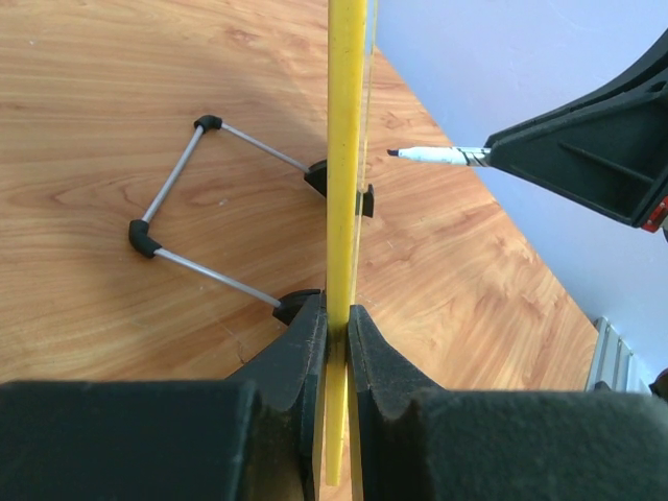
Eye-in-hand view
1. How long would a straight line from the surface at 468,63 to the surface at 378,271 be? Reply in plain English.
In the real scene, the surface at 468,63 and the surface at 378,271 are separated by 21.0 inches, point to point.
2. Checking: how far is the surface at 562,132 from my camera right now? Reply in plain English.
The distance between the lens and the surface at 562,132 is 8.8 inches.
3. Quick one: depth of the surface at 590,260? Reply in plain English.
The range from the camera to the surface at 590,260 is 29.1 inches.
4. What is the direct line distance between the surface at 590,260 and the surface at 562,132? Reply in plain English.
The Euclidean distance from the surface at 590,260 to the surface at 562,132 measures 23.9 inches.
5. What's the depth to the surface at 378,271? Reply in plain English.
The z-distance from the camera to the surface at 378,271 is 16.1 inches.
6. What depth would a depth sensor at the camera report for the surface at 240,164? Reply in plain English.
In this image, the depth of the surface at 240,164 is roughly 14.6 inches.
